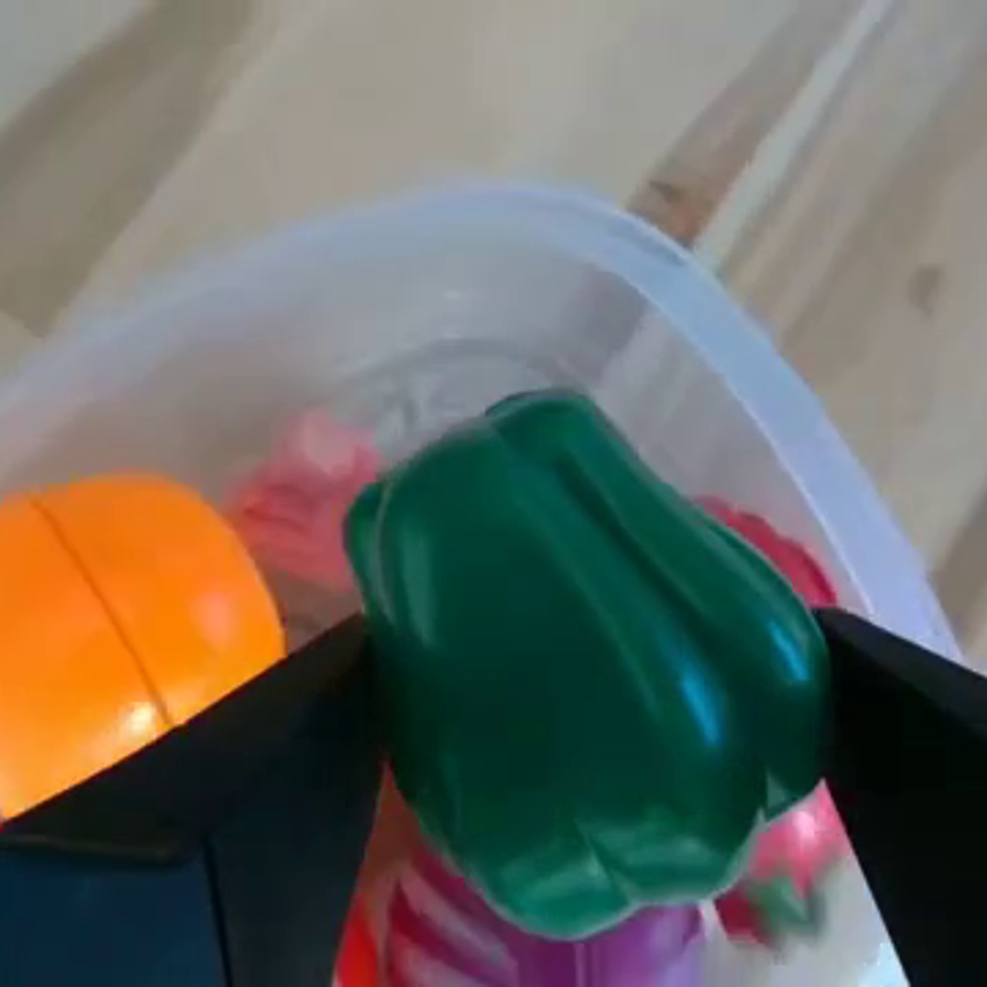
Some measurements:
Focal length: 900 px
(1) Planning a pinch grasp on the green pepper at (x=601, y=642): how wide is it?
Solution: 52 millimeters
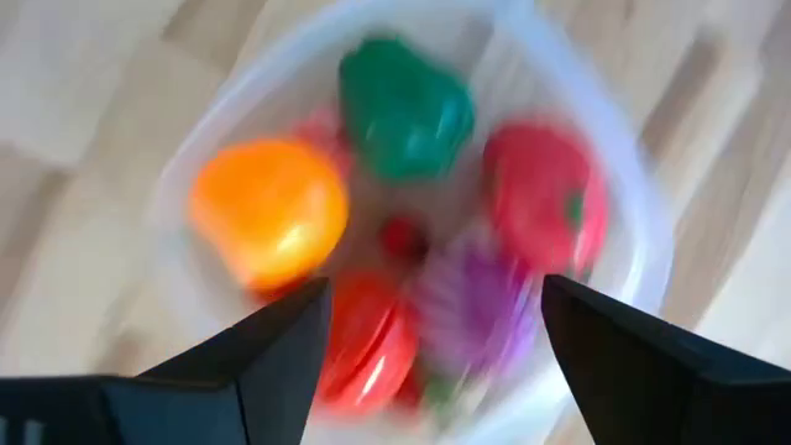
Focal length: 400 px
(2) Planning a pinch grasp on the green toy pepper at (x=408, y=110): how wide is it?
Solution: 50 millimeters
